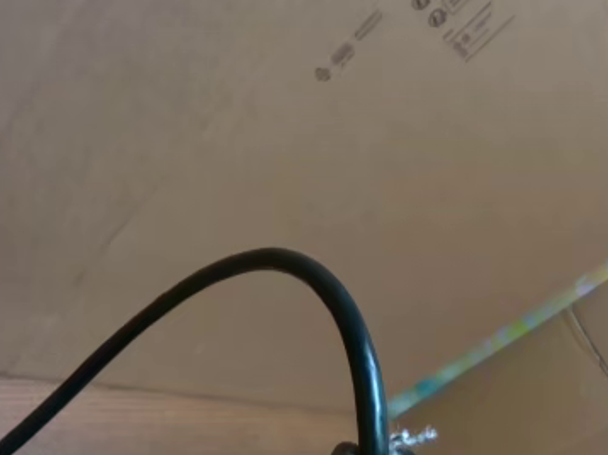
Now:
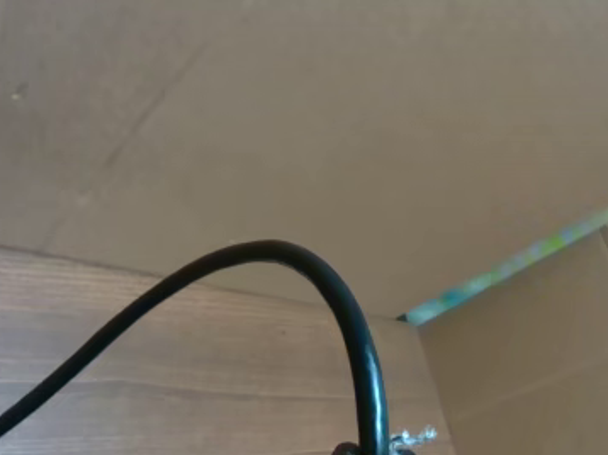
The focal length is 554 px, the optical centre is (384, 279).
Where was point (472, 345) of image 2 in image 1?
[448, 435]
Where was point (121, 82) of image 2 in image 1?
[88, 210]
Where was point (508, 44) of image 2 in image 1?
[451, 156]
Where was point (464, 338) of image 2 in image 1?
[439, 428]
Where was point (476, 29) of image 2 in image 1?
[420, 145]
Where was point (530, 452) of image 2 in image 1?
out of view
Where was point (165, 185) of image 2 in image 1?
[132, 301]
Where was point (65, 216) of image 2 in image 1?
[31, 336]
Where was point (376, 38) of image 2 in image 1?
[328, 158]
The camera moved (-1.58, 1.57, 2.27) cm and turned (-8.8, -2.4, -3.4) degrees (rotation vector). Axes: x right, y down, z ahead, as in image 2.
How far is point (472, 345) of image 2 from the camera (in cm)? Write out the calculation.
In image 1: (448, 435)
Lens distortion: small
Corrected for the turn = (448, 435) rotated by (8.8, 2.4, 3.4) degrees = (463, 351)
Shift in x = 463 − 472 = -9 px, too small to triangulate
Depth by eye ≈ 111.3 cm
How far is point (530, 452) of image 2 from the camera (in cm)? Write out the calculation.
In image 1: out of view, so can't triangulate
Depth by eye ≈ 99.5 cm
